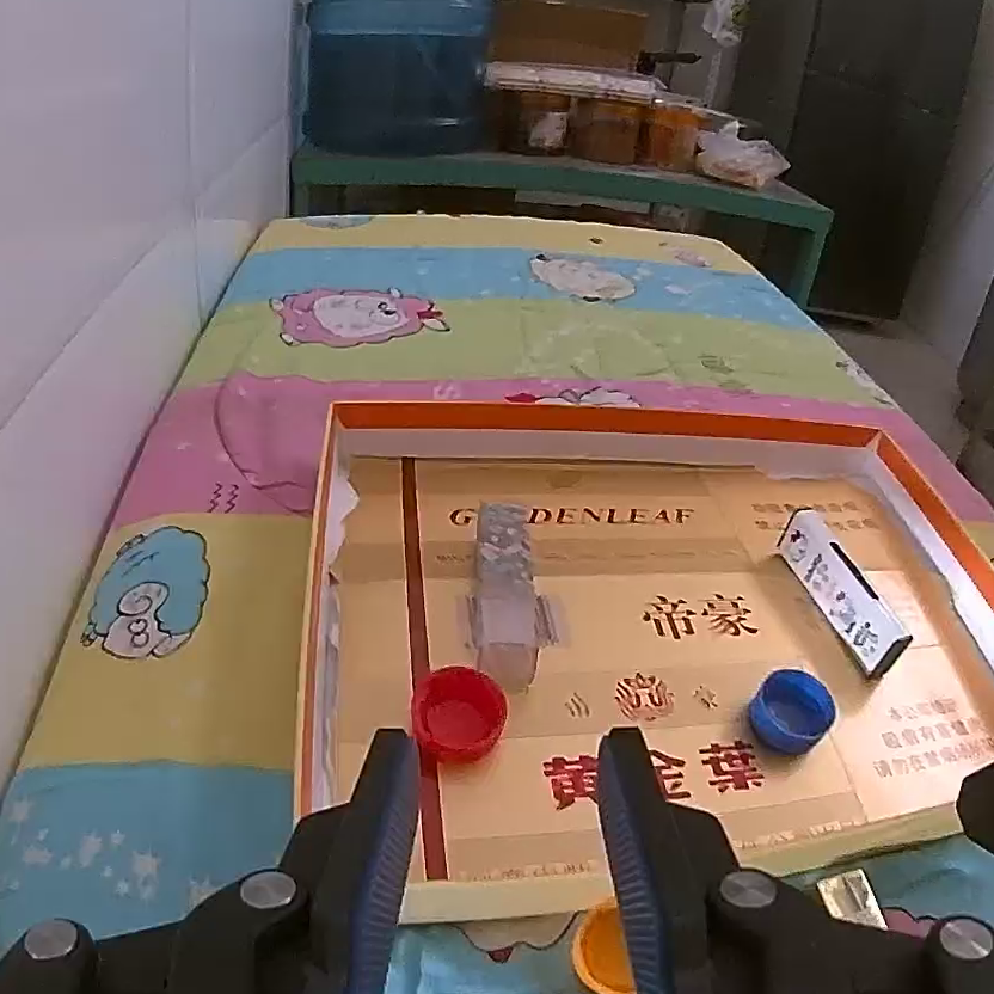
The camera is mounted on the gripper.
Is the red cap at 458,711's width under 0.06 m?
Yep.

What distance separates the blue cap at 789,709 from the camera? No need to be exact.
0.25 m.

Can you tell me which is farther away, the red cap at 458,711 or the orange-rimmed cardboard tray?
The orange-rimmed cardboard tray.

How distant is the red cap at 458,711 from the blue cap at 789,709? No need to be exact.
0.12 m.

